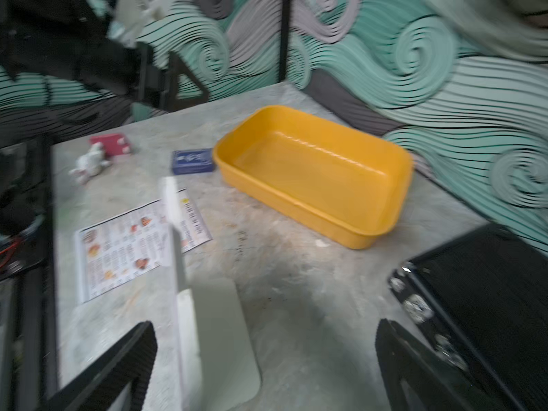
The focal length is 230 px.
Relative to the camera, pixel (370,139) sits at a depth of 20.6 inches.
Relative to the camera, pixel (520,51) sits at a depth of 15.3 inches.
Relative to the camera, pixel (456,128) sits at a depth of 19.5 inches.
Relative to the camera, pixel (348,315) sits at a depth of 13.6 inches.
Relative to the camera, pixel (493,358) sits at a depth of 10.6 inches.
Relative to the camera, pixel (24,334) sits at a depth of 11.5 inches.
